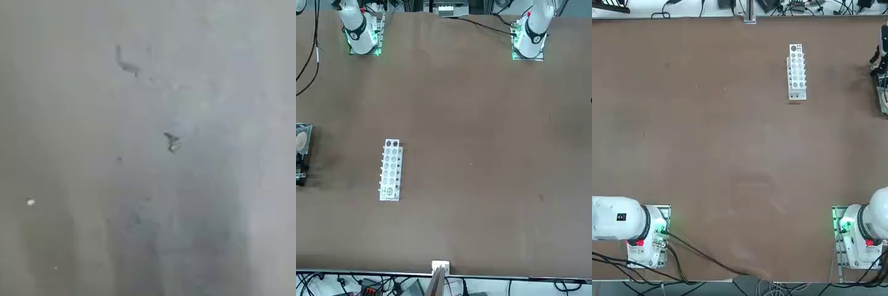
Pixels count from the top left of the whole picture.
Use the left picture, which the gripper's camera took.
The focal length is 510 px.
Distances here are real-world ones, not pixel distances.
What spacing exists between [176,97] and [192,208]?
0.043 m

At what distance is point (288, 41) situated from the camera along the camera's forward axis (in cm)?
19.6

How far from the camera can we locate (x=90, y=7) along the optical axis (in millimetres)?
202

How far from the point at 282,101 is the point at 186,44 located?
0.139 feet

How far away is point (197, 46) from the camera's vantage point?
0.649 feet

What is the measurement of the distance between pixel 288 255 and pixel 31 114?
111mm

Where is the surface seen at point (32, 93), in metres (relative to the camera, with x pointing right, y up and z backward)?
(-0.043, 0.020, -0.200)

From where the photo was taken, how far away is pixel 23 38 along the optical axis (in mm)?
202

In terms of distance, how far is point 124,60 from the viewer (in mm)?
199

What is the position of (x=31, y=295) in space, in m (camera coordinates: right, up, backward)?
(-0.043, -0.055, -0.191)

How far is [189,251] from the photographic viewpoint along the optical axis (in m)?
0.189

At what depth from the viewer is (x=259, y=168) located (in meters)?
0.191

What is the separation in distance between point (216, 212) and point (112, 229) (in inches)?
1.54

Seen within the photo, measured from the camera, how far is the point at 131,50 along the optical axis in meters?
0.199

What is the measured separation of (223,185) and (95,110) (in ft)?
0.184

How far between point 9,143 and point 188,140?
6.7cm

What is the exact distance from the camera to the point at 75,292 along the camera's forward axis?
0.624 feet

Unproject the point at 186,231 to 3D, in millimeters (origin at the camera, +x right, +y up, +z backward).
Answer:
(15, -32, -190)
